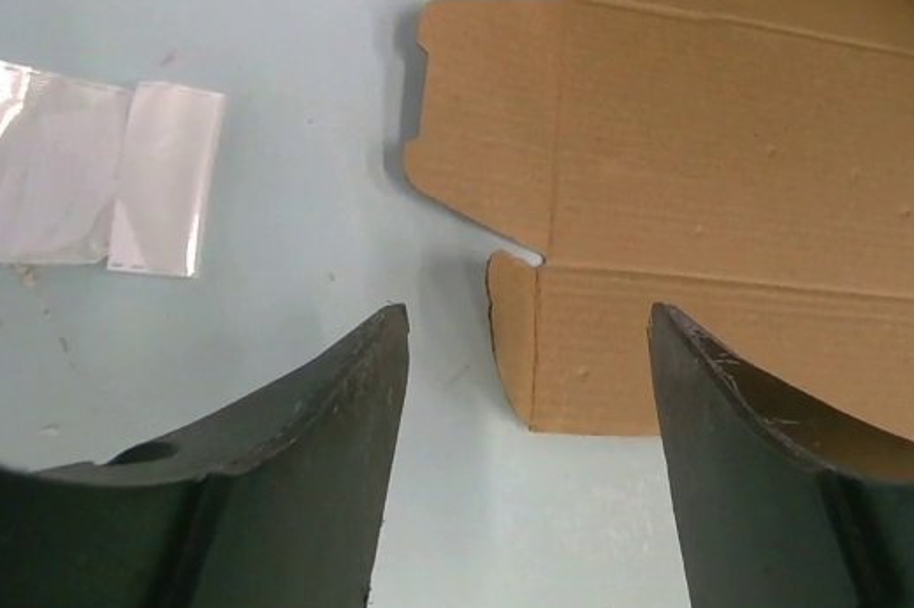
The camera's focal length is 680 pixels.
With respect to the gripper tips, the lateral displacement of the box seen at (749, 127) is 7.4 cm to the right.
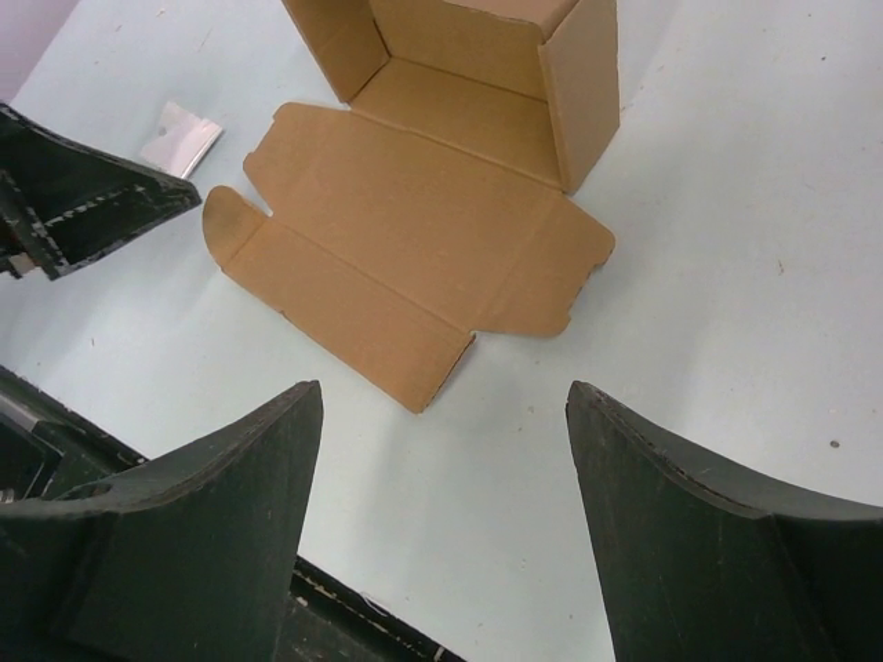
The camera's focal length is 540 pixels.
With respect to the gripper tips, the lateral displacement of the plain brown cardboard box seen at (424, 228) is 1.1 cm to the left.
